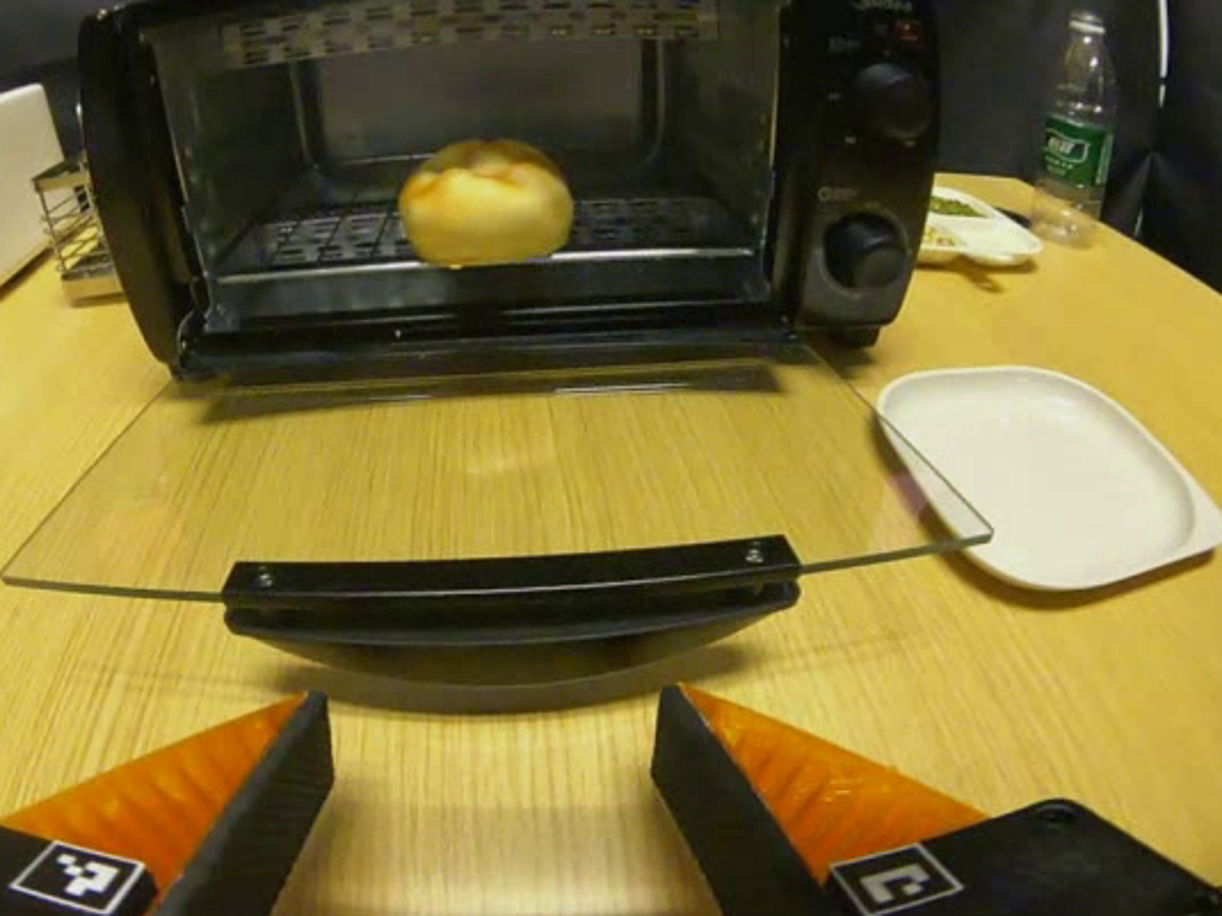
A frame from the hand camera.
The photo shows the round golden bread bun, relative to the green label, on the left.
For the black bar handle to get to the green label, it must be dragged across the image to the right.
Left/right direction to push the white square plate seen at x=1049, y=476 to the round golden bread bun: left.
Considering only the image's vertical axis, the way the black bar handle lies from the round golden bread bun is down.
